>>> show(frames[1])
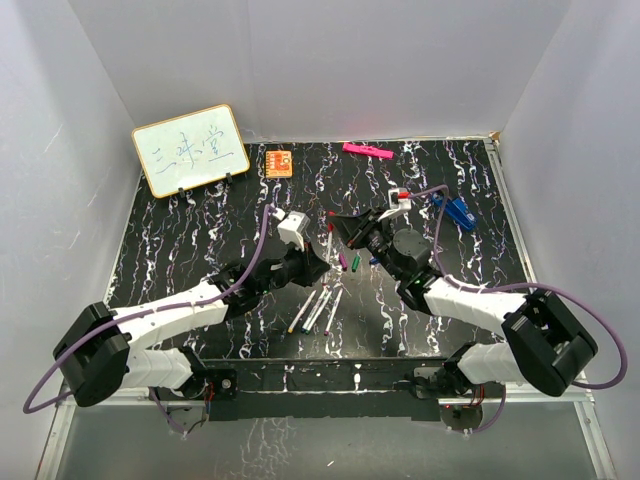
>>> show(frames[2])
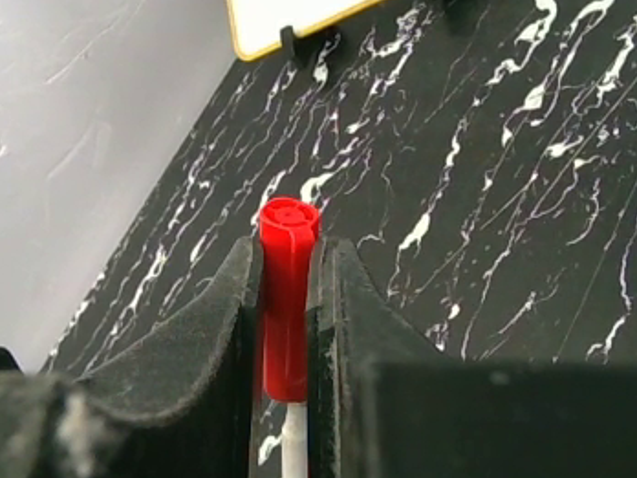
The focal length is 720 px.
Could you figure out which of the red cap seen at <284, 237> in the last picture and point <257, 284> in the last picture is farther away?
The red cap seen at <284, 237> in the last picture
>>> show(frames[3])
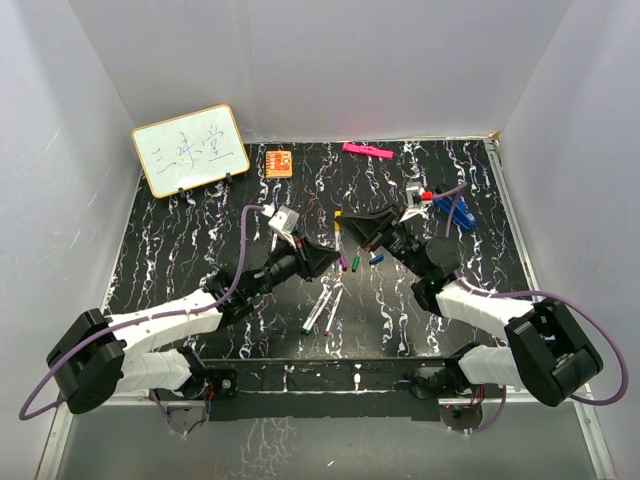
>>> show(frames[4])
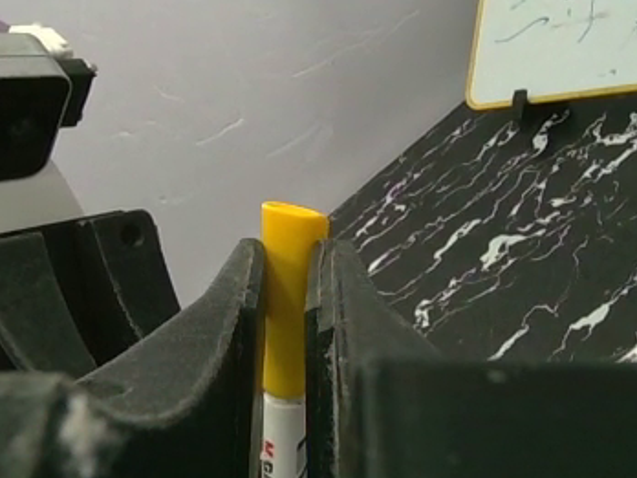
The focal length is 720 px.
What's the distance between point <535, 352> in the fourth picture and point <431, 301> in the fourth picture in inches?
4.7 in
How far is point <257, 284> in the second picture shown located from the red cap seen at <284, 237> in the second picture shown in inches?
1.1 in
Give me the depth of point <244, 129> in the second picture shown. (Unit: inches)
26.8 in
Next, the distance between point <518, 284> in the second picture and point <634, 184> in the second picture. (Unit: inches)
3.1 in
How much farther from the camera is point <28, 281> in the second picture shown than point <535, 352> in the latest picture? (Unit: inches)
9.9 in
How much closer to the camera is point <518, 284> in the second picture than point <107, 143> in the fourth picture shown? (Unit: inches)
14.3 in
